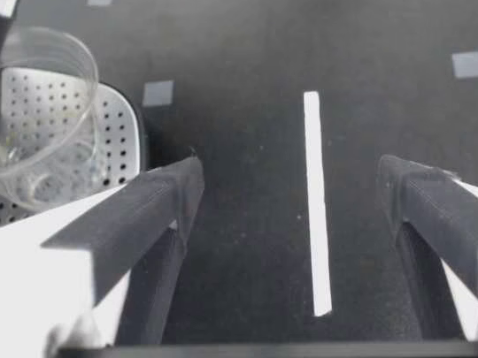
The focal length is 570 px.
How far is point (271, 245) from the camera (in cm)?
33.1
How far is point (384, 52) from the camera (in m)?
0.378
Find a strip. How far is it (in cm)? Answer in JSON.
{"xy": [313, 149], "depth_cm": 35.4}
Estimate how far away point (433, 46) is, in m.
0.376
